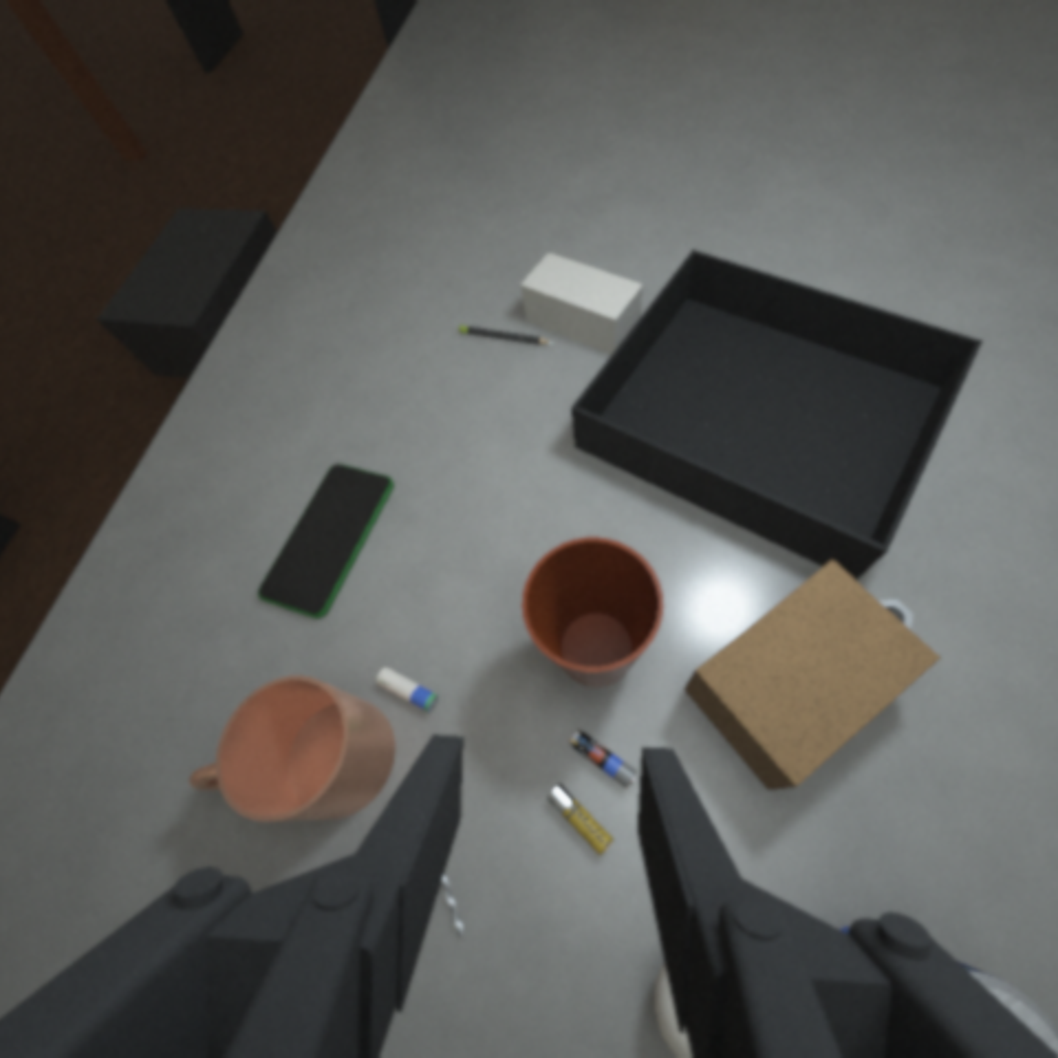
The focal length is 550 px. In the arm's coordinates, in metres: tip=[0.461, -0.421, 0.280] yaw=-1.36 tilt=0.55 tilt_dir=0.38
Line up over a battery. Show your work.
Battery: at (580, 818)
Spot straight below the gripper: (595, 802)
Error right in the picture ≈ -0.009 m
Error up in the picture ≈ -0.010 m
Picture right, in the arm's axes = (cos(yaw), sin(yaw)) = (cos(-1.36), sin(-1.36)) = (0.209, -0.978)
Picture up, in the arm's axes = (-sin(yaw), cos(yaw)) = (0.978, 0.209)
Move = error right × picture right + error up × picture up = -0.009 × (0.209, -0.978) + (-0.010) × (0.978, 0.209) = (-0.012, 0.007) m
New position = tip + move = (0.461, -0.421) + (-0.012, 0.007) = (0.449, -0.414) m
Length of the move = √((-0.012)² + 0.007²) = 0.014 m
Lined up already (within 0.02 m)? 0.014 < 0.02, so yes
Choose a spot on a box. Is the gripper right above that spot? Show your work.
Box: at (807, 677)
Spot straight below the gripper: (595, 802)
Error right in the picture ≈ 0.133 m
Error up in the picture ≈ 0.078 m
Picture right, in the arm's axes = (cos(yaw), sin(yaw)) = (cos(-1.36), sin(-1.36)) = (0.209, -0.978)
Picture up, in the arm's axes = (-sin(yaw), cos(yaw)) = (0.978, 0.209)
Move = error right × picture right + error up × picture up = 0.133 × (0.209, -0.978) + 0.078 × (0.978, 0.209) = (0.104, -0.114) m
New position = tip + move = (0.461, -0.421) + (0.104, -0.114) = (0.565, -0.535) m
Length of the move = √(0.104² + (-0.114)²) = 0.154 m
Lined up (within 0.02 m)? 0.154 ≥ 0.02, so no
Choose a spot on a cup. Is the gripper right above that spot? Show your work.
Cup: at (594, 609)
Spot straight below the gripper: (595, 802)
Error right in the picture ≈ -0.003 m
Error up in the picture ≈ 0.139 m
Picture right, in the arm's axes = (cos(yaw), sin(yaw)) = (cos(-1.36), sin(-1.36)) = (0.209, -0.978)
Picture up, in the arm's axes = (-sin(yaw), cos(yaw)) = (0.978, 0.209)
Move = error right × picture right + error up × picture up = -0.003 × (0.209, -0.978) + 0.139 × (0.978, 0.209) = (0.135, 0.032) m
New position = tip + move = (0.461, -0.421) + (0.135, 0.032) = (0.596, -0.389) m
Length of the move = √(0.135² + 0.032²) = 0.139 m
Lined up (within 0.02 m)? 0.139 ≥ 0.02, so no
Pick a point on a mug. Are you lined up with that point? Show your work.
Mug: at (300, 752)
Spot straight below the gripper: (595, 802)
Error right in the picture ≈ -0.225 m
Error up in the picture ≈ 0.022 m
Picture right, in the arm's axes = (cos(yaw), sin(yaw)) = (cos(-1.36), sin(-1.36)) = (0.209, -0.978)
Picture up, in the arm's axes = (-sin(yaw), cos(yaw)) = (0.978, 0.209)
Move = error right × picture right + error up × picture up = -0.225 × (0.209, -0.978) + 0.022 × (0.978, 0.209) = (-0.026, 0.225) m
New position = tip + move = (0.461, -0.421) + (-0.026, 0.225) = (0.435, -0.196) m
Length of the move = √((-0.026)² + 0.225²) = 0.226 m
Lined up (within 0.02 m)? 0.226 ≥ 0.02, so no
